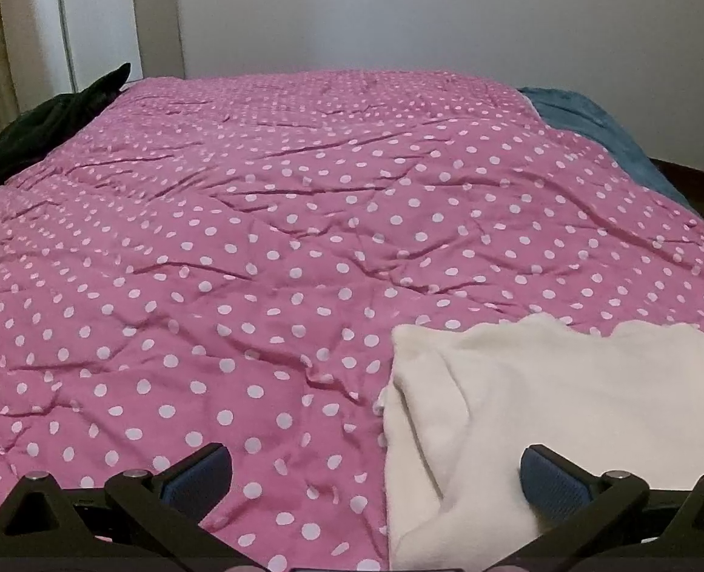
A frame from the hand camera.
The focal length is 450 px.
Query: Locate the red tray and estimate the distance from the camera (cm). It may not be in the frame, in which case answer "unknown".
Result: unknown
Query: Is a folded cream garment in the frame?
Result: Yep.
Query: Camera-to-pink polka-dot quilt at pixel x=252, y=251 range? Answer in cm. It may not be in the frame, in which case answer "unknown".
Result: 34.8 cm.
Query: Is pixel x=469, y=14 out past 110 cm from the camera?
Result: Yep.
